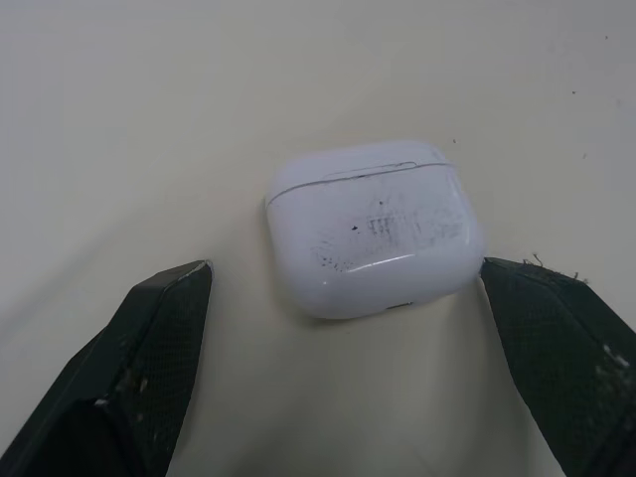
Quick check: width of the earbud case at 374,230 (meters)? 0.047
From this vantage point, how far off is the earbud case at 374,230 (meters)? 0.085
